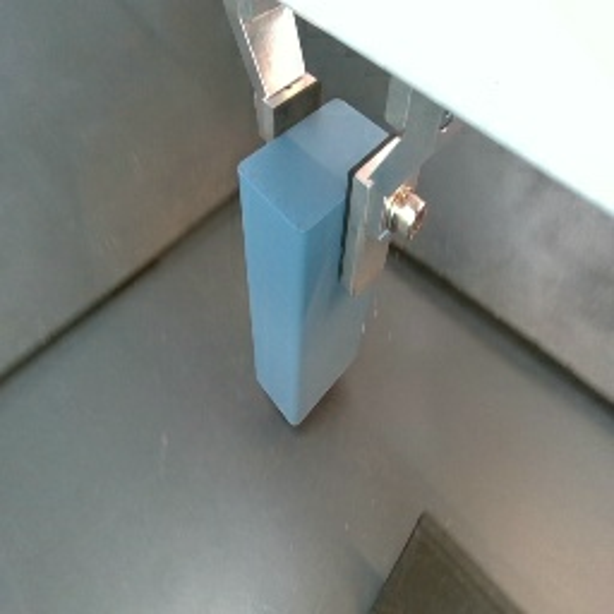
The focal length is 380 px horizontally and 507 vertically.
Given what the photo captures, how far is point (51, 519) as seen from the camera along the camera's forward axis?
0.181 meters

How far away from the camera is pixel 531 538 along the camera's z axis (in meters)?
0.177

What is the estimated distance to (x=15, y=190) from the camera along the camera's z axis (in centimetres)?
21.6

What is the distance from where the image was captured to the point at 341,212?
0.127 metres

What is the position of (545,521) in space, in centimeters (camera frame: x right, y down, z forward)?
(12.0, 7.7, 18.1)

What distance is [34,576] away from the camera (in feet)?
0.554

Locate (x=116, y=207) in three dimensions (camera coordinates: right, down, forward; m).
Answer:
(-0.120, -0.050, 0.245)

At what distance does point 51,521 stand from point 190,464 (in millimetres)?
67

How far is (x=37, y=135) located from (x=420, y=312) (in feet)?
0.818

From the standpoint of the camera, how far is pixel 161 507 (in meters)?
0.184

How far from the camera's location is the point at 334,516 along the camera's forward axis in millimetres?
182

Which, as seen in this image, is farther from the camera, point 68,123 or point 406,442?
point 68,123

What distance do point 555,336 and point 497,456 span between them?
6.5 cm

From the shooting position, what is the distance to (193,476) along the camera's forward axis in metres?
0.192

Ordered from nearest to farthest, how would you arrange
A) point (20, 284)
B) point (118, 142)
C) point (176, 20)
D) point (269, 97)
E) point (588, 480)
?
point (269, 97)
point (588, 480)
point (20, 284)
point (118, 142)
point (176, 20)

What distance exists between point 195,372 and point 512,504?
0.580 ft

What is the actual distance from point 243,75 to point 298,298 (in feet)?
0.701

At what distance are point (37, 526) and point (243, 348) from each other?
122 mm

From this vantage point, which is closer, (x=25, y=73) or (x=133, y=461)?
(x=133, y=461)

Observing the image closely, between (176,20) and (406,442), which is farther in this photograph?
(176,20)

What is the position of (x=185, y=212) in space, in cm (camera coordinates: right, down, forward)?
(-8.2, -5.3, 27.1)

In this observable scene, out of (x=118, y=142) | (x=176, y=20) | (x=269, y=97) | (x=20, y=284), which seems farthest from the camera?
(x=176, y=20)

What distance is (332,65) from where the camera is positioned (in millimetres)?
292
